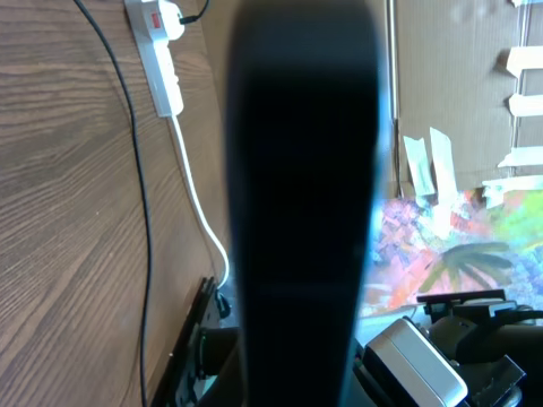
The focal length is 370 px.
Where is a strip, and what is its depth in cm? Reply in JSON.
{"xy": [416, 152], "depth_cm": 98.5}
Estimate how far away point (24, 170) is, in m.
0.280
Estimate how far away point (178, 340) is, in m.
0.511
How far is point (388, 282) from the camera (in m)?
1.157
